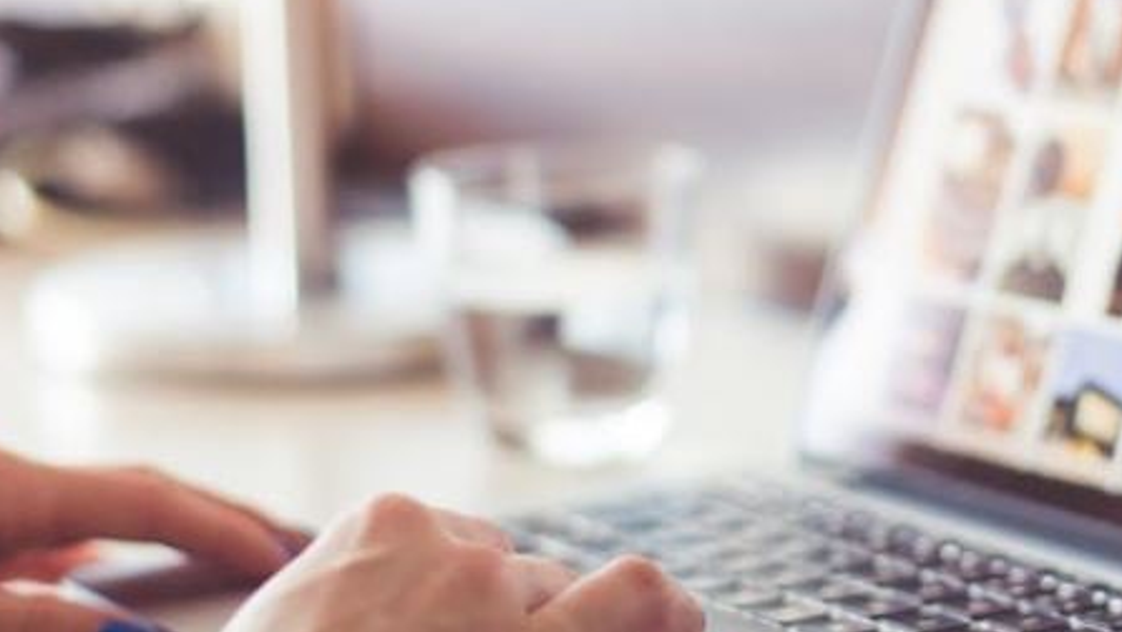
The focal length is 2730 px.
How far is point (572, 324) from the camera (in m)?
1.162
